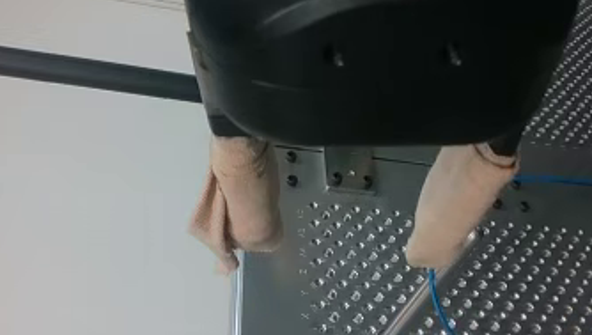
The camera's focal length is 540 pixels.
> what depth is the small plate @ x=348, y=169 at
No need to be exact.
Roughly 521 mm
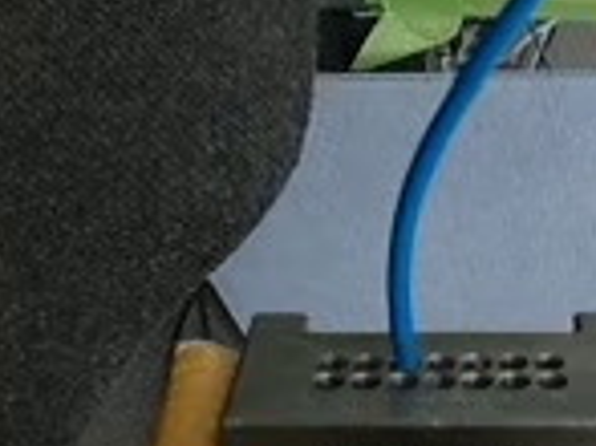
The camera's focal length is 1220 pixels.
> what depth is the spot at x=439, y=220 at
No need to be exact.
Roughly 760 mm
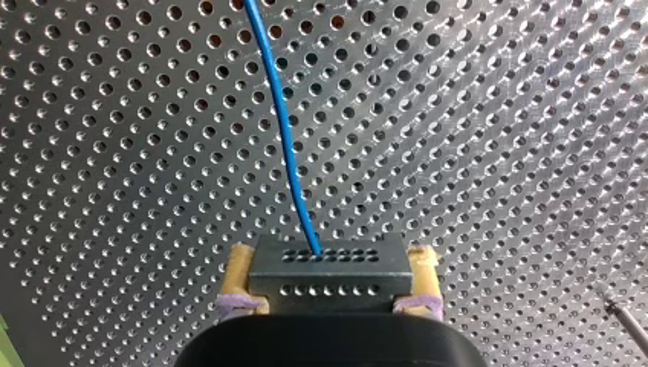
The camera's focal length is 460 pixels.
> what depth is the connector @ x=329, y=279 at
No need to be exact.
Roughly 112 mm
